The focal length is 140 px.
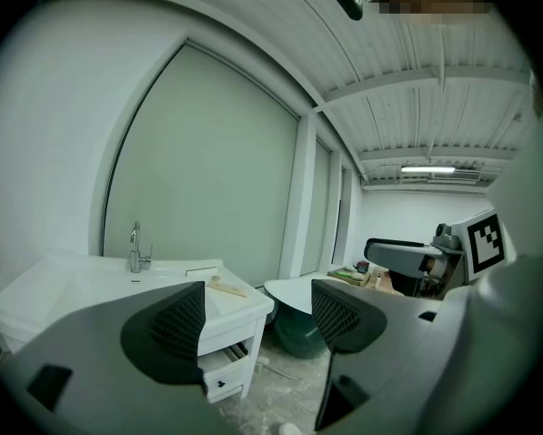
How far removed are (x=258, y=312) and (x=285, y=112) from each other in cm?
186.2

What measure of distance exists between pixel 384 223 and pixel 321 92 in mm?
3516

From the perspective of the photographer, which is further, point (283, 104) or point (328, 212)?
point (328, 212)

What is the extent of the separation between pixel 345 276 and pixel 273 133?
1.931 metres

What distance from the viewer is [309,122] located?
1.469 metres

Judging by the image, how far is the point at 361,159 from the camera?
8.081 feet

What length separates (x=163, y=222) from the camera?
694 mm

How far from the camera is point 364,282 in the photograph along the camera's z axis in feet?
4.995

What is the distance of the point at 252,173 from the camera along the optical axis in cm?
114.3

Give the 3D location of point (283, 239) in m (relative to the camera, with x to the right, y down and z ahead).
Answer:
(0.131, 0.247, 1.502)

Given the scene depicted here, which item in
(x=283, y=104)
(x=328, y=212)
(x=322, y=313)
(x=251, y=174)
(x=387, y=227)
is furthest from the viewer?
(x=387, y=227)

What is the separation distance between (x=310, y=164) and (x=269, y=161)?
0.528 meters

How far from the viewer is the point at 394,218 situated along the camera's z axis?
3004mm

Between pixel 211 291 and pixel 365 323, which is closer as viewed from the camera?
pixel 365 323

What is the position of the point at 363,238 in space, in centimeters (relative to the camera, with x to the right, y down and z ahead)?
(257.0, 60.7, 344.8)

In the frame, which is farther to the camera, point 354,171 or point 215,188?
point 354,171

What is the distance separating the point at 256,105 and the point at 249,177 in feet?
2.447

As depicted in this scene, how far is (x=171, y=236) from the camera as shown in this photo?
28.85 inches

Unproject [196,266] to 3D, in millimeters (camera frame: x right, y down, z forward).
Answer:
(-432, 284, 707)

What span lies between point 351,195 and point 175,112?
122.57 inches

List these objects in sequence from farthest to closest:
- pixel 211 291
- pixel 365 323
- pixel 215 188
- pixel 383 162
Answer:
pixel 383 162
pixel 215 188
pixel 211 291
pixel 365 323

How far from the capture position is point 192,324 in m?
0.064

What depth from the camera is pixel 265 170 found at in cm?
124.2
